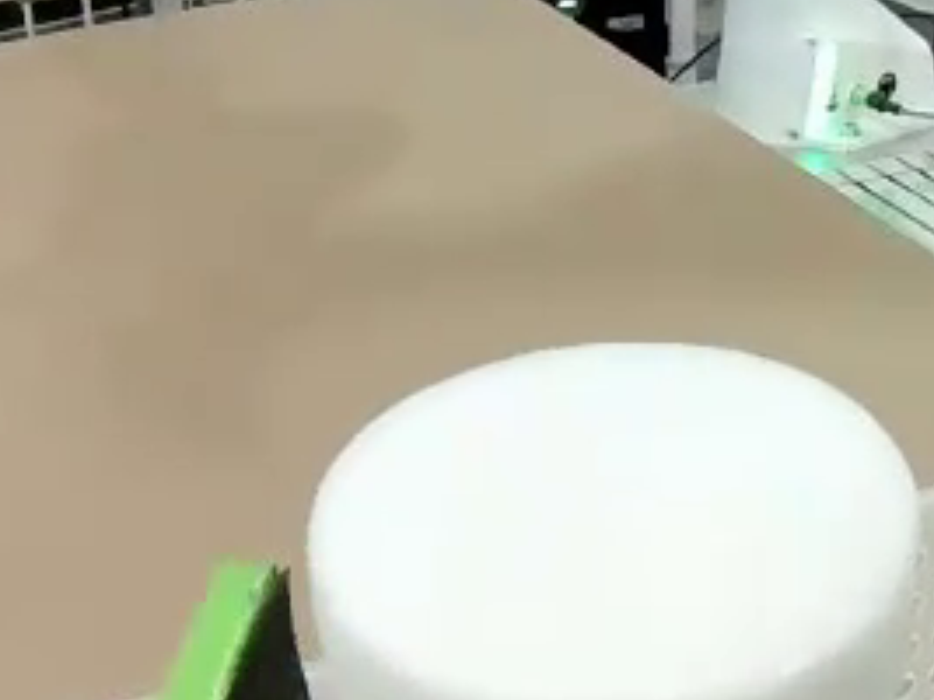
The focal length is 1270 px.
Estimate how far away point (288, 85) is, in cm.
80.2
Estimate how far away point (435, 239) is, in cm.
57.4
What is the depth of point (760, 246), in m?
0.561
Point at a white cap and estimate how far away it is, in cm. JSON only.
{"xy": [610, 568], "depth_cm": 9.6}
